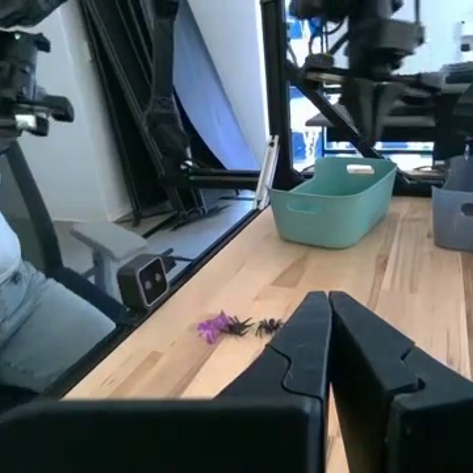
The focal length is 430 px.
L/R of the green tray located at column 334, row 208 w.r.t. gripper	right
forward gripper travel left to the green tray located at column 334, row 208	41.9 centimetres
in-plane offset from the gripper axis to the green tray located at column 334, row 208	right by 4.2 centimetres; down by 9.9 centimetres
